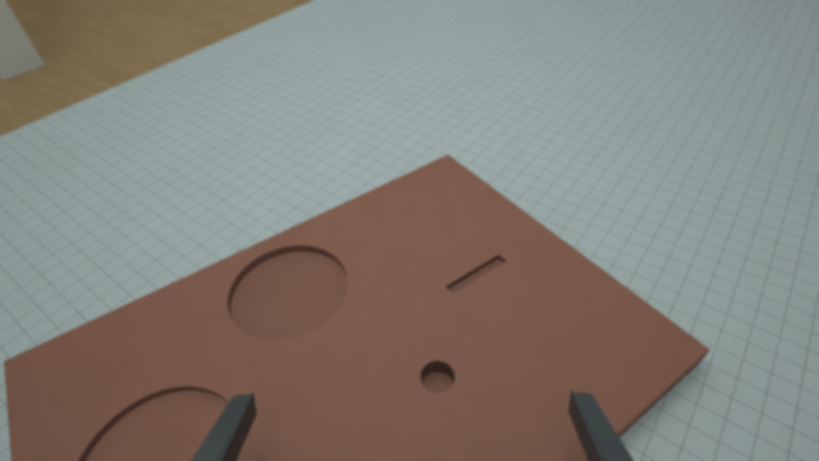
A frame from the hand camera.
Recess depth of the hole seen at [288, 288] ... 4 mm
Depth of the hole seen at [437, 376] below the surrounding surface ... 8 mm
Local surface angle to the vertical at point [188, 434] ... 90 deg
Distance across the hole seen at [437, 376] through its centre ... 11 mm
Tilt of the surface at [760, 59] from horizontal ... 0 deg
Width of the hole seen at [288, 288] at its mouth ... 46 mm
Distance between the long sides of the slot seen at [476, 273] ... 5 mm
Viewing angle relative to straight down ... 45 deg
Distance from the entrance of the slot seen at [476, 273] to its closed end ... 3 mm
